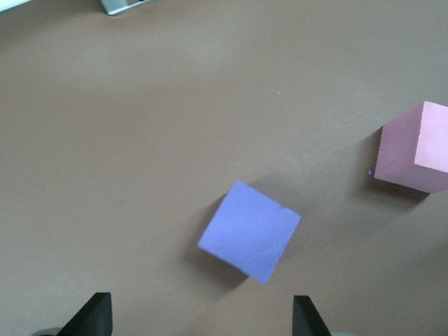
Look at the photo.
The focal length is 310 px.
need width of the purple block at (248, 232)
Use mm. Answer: ~60mm
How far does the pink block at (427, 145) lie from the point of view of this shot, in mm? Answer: ~259mm
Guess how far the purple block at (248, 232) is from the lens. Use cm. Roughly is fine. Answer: ~24cm
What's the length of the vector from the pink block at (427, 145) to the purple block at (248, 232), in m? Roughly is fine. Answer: ~0.17m
